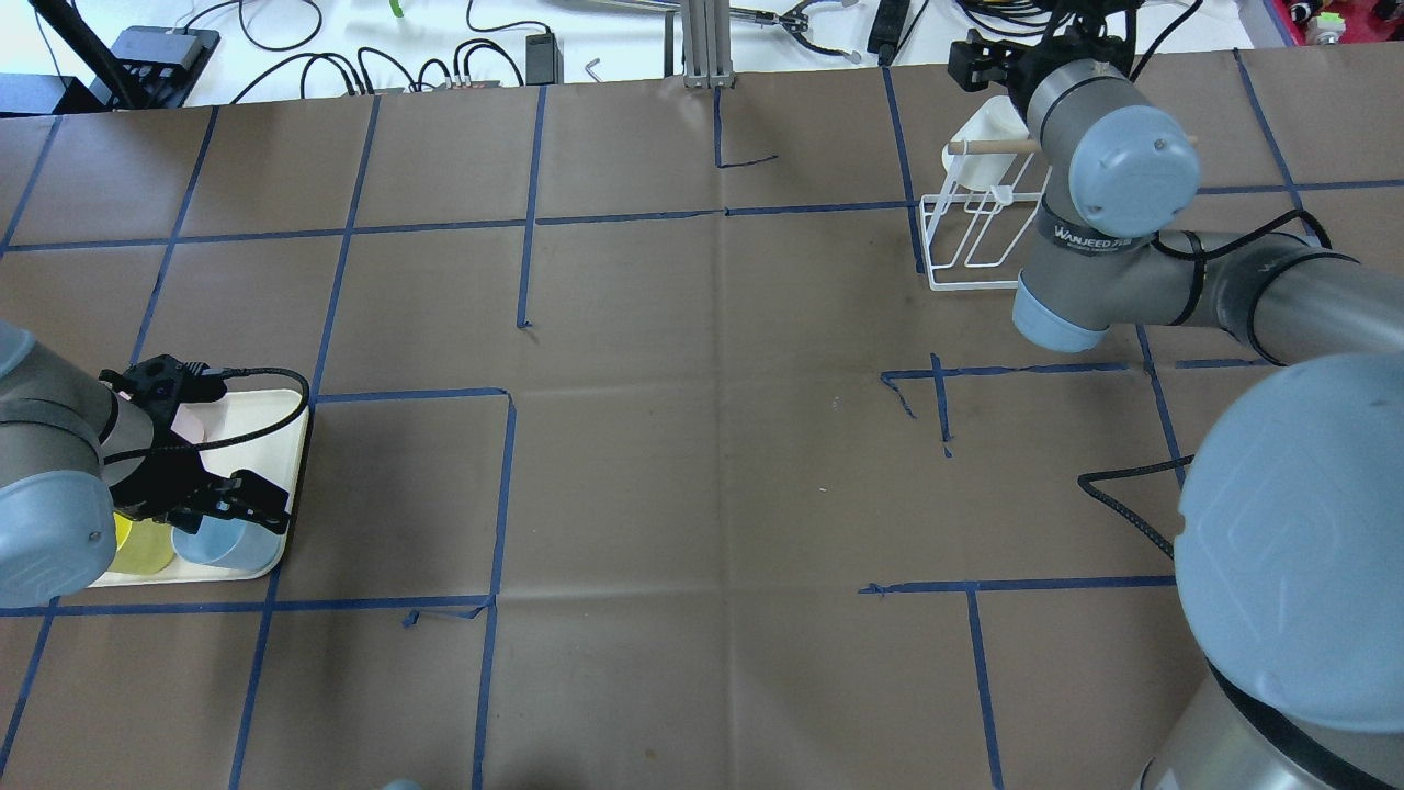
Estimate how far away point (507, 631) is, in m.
0.781
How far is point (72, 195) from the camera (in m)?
1.061
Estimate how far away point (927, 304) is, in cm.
90.8
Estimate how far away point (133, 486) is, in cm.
60.1
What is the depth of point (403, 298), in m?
0.954
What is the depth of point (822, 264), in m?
0.943
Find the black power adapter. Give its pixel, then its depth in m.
(543, 58), 1.206 m
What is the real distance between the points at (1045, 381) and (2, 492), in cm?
89.7
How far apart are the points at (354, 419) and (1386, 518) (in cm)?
90.8
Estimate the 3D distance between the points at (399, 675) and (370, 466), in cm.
23.4
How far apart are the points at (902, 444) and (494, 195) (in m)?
0.615
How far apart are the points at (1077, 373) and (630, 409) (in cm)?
50.8
